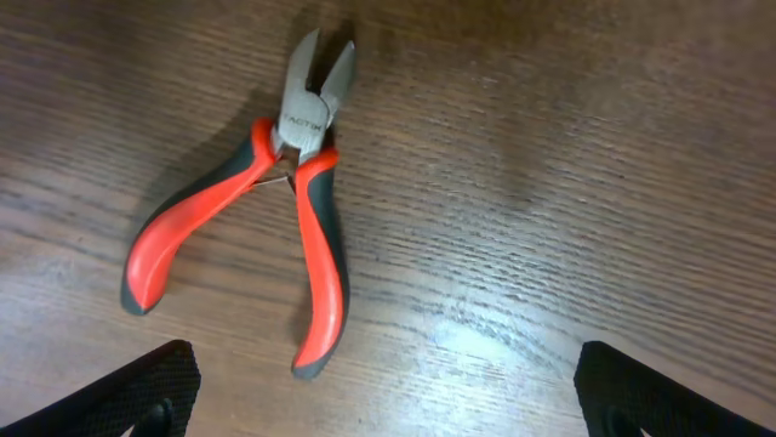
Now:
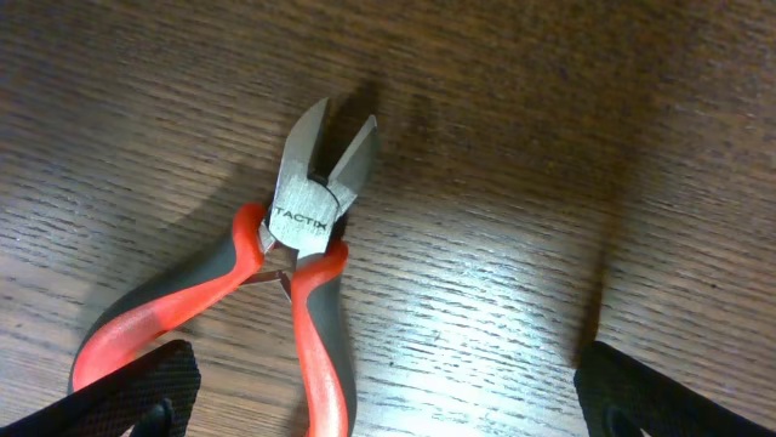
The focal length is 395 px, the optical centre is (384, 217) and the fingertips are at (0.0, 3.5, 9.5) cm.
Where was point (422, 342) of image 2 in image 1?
[402, 238]
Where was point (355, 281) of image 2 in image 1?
[345, 184]
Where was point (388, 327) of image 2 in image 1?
[373, 225]
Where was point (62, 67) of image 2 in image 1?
[125, 19]
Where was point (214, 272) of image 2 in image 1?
[234, 171]
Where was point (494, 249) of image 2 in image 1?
[450, 152]
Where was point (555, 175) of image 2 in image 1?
[491, 88]
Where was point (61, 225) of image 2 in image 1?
[118, 148]
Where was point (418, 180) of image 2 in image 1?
[389, 96]
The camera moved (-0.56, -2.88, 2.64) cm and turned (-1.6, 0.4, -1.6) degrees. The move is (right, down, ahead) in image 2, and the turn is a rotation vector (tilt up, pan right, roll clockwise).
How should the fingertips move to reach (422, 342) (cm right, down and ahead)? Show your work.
Same point in image 1: (402, 238)
Lens distortion: small
Corrected for the turn = (402, 238) rotated by (1.6, -0.4, 1.6) degrees = (399, 227)
Parallax in y = 227 - 342 = -115 px
Pixels from centre = 227 - 217 = 10 px
Depth = (focal length * move down - pixels from centre * move ahead) / parallax = (395 * (-2.88) - 10 * 2.64) / (-115) = (-1137.6 - 26.4) / (-115) = -1164 / (-115) = 10.1 cm
Right of the camera = (x - centre x) * depth / focal length = (422 - 384) * 10.1 / 395 = 1.0 cm
Down from the camera = (y - centre y) * depth / focal length = (342 - 217) * 10.1 / 395 = 3.2 cm
Offset = (right, down, depth) - fingertips = (1.0, 3.2, 10.1) - (0.0, 3.5, 9.5) = (1.0, -0.3, 0.6) cm
Between the fingers? maybe
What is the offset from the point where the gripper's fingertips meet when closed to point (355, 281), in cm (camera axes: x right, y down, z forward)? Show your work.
Same point in image 1: (345, 184)
Lens distortion: small
Corrected for the turn = (345, 184) rotated by (1.6, -0.4, 1.6) degrees = (343, 172)
Parallax in y = 172 - 281 = -109 px
Pixels from centre = 172 - 217 = -45 px
Depth = (focal length * move down - pixels from centre * move ahead) / parallax = (395 * (-2.88) - (-45) * 2.64) / (-109) = (-1137.6 - (-118.8)) / (-109) = -1018.8 / (-109) = 9.3 cm
Right of the camera = (x - centre x) * depth / focal length = (355 - 384) * 9.3 / 395 = -0.7 cm
Down from the camera = (y - centre y) * depth / focal length = (281 - 217) * 9.3 / 395 = 1.5 cm
Offset = (right, down, depth) - fingertips = (-0.7, 1.5, 9.3) - (0.0, 3.5, 9.5) = (-0.7, -2.0, -0.2) cm
Between the fingers? no
